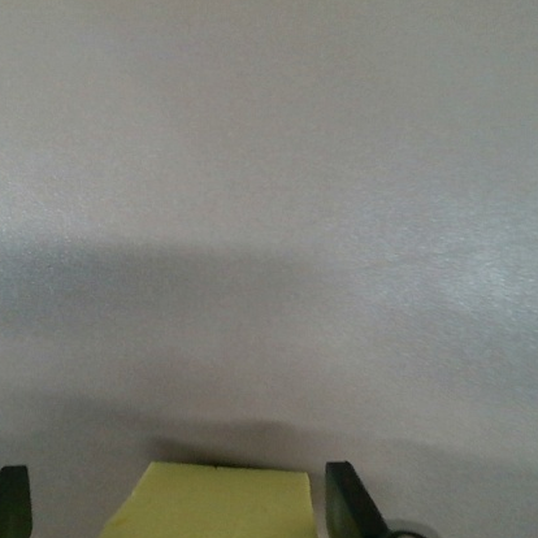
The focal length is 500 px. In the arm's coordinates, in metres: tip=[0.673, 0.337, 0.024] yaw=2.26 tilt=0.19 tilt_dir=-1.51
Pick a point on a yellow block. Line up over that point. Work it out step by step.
Yellow block: pixel (217, 524)
Spot straight below the gripper: (194, 443)
Error right in the picture ≈ 0.016 m
Error up in the picture ≈ -0.009 m
Picture right, in the arm's axes = (cos(yaw), sin(yaw)) = (cos(2.26), sin(2.26)) = (-0.636, 0.772)
Picture up, in the arm's axes = (-sin(yaw), cos(yaw)) = (-0.772, -0.636)
Move = error right · picture right + error up · picture up = 0.016 · (-0.636, 0.772) + (-0.009) · (-0.772, -0.636) = (-0.003, 0.018) m
New position = tip + move = (0.673, 0.337) + (-0.003, 0.018) = (0.670, 0.355) m
Length of the move = √((-0.003)² + 0.018²) = 0.018 m
Already lined up (within 0.02 m)? 0.018 < 0.02, so yes
